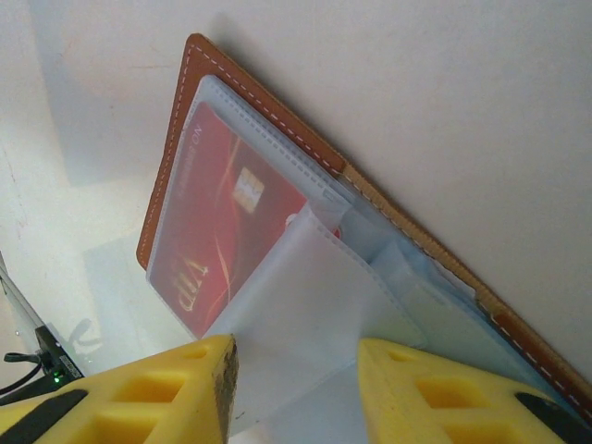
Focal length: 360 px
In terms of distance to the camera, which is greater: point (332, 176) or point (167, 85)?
Point (167, 85).
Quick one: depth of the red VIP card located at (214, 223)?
Around 11.4cm.
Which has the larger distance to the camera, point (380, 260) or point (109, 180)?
Point (109, 180).
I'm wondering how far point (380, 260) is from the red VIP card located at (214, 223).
Around 5.6cm.
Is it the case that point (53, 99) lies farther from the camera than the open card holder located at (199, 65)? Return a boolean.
True
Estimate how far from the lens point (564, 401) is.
Around 6.9cm.
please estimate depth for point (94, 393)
Around 6.3cm.
